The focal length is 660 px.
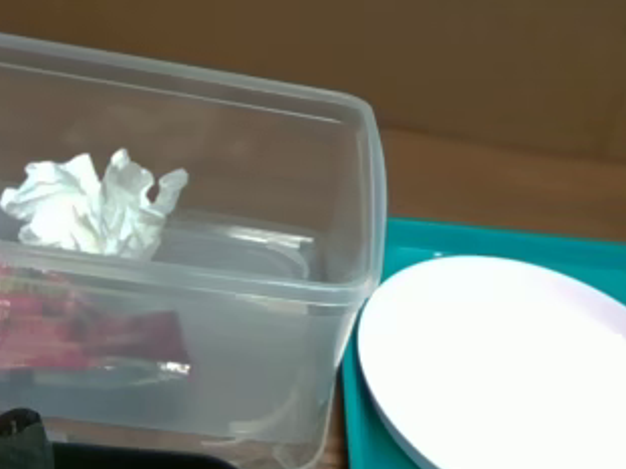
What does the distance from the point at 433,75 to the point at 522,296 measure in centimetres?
26.9

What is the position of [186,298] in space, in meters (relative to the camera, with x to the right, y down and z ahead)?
(-0.044, 0.022, 0.234)

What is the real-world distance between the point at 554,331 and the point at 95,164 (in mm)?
292

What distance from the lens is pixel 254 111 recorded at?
1.240 ft

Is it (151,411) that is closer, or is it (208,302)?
(208,302)

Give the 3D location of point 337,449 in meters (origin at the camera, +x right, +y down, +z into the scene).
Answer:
(0.011, 0.097, 0.297)

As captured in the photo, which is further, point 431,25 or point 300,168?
point 431,25

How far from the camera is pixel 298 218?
1.361ft

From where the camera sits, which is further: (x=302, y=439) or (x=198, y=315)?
(x=302, y=439)

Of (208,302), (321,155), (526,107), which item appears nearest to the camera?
(208,302)

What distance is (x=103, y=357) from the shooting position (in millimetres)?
267

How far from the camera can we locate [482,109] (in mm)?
605

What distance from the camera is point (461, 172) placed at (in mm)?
559

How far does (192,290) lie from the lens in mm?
230

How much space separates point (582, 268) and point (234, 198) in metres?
0.25

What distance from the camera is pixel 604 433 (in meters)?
0.32

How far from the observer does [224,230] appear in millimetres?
418

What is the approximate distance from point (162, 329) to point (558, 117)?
483mm

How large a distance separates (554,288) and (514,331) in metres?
0.04

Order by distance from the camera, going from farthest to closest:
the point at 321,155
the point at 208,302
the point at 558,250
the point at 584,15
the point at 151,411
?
the point at 584,15 > the point at 558,250 > the point at 321,155 > the point at 151,411 > the point at 208,302

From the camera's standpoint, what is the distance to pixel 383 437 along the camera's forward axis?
30.4cm

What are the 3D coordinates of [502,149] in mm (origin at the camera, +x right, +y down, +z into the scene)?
(182, -81, 615)

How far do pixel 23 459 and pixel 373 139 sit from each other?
0.850ft
